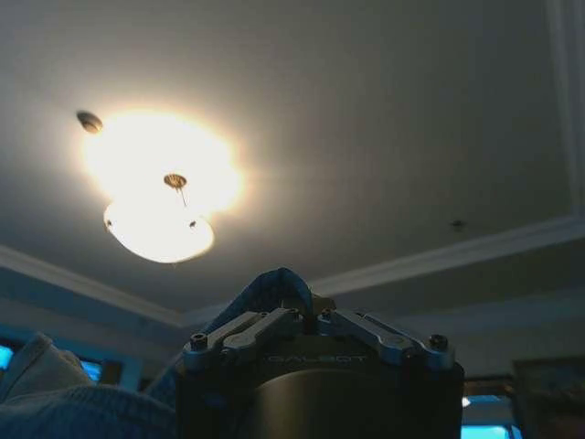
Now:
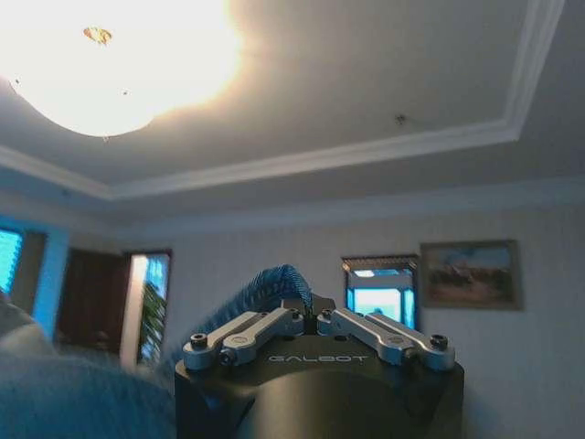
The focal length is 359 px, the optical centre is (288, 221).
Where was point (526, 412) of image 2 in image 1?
out of view
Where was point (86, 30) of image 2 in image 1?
[166, 178]
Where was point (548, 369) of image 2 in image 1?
out of view
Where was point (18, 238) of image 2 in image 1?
[98, 369]
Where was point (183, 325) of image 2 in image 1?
out of view
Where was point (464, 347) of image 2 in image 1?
out of view
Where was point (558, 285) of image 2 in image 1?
out of view
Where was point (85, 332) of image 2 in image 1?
out of view
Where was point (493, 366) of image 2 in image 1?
out of view
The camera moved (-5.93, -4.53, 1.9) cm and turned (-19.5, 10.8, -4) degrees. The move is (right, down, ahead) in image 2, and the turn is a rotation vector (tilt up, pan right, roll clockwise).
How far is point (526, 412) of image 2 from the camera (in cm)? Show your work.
Match in image 1: out of view, so can't triangulate
Depth ~ 258.7 cm
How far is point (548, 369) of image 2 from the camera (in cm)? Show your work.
Match in image 1: out of view, so can't triangulate
Depth ~ 259.1 cm
